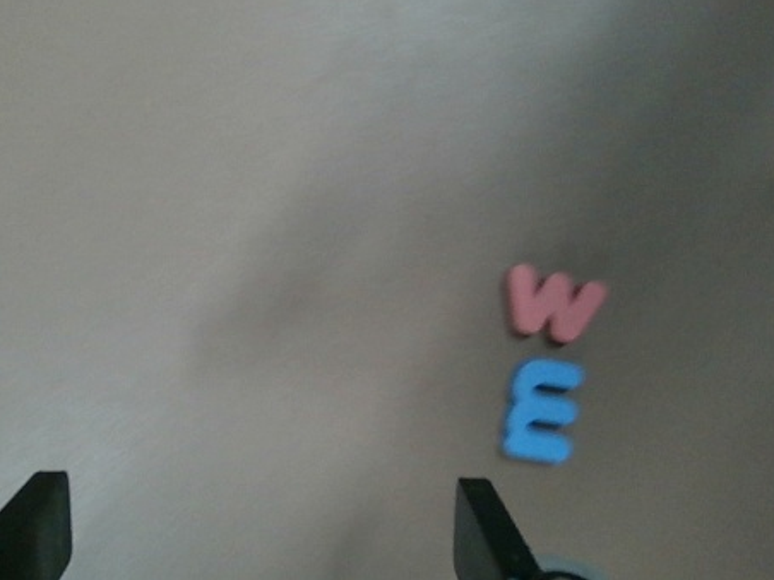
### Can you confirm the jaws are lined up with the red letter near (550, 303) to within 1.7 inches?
No.

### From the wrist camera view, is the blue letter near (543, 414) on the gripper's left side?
No.

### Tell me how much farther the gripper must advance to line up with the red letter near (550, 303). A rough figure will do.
3 inches.

